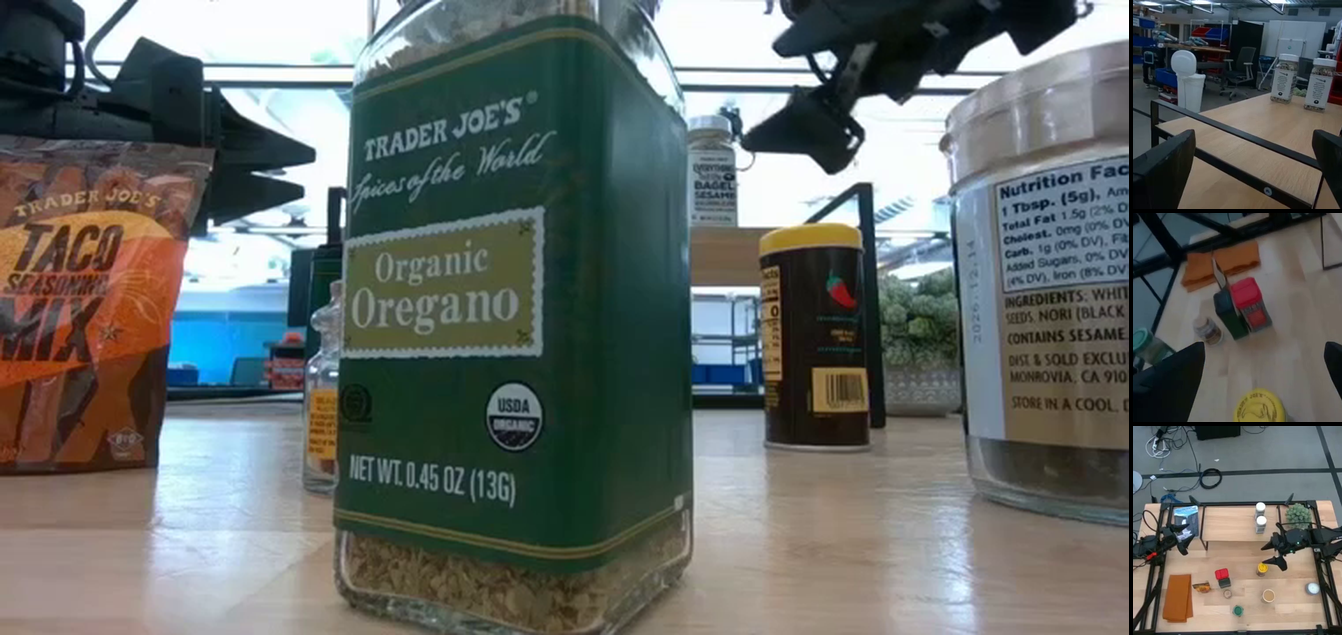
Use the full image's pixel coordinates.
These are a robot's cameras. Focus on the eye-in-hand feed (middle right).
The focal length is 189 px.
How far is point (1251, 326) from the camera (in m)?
0.352
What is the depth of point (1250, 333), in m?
0.370
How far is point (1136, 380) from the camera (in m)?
0.063
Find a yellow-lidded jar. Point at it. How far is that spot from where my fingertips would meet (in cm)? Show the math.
Where the fingertips would meet: pixel (1265, 350), depth ≈ 10.9 cm
Yellow-lidded jar: pixel (1260, 404), depth ≈ 17.5 cm
Forward = object depth − fingertip depth = 17.5 − 10.9 = 6.6 cm
Right of the fingertips ≈ 0.2 cm
Down from the fingertips ≈ 6.2 cm
Total distance = √(forward² + right² + down²) = √(6.6² + 0.2² + 6.2²) = 9.1 cm
